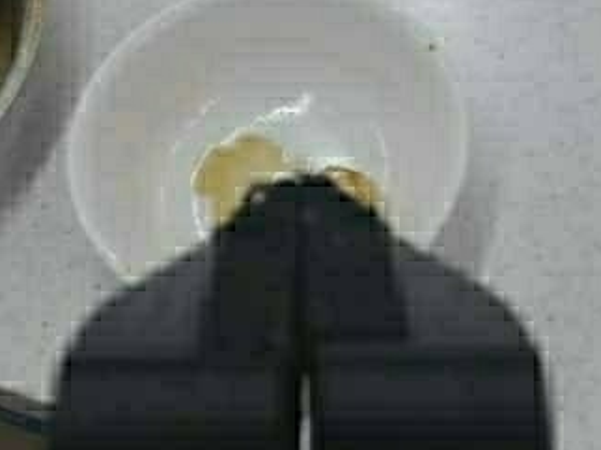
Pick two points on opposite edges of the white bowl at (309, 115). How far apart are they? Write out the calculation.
Physical span ≈ 14.1 cm
Edge pixels: (70, 142), (461, 99)
Span in the image = √((461 − 70)² + (142 − 99)²) = 393 px
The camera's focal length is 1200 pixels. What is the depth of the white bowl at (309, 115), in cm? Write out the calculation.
Distance from the camera = focal length × physical span ÷ span in the image = 1200 × 14.1 ÷ 393 = 43.1 cm
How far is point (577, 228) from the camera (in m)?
0.43
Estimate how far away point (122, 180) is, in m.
0.44
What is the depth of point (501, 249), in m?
0.43
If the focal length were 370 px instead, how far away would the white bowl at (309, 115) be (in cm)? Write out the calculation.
Distance from the camera = focal length × physical span ÷ span in the image = 370 × 14.1 ÷ 393 = 13.3 cm
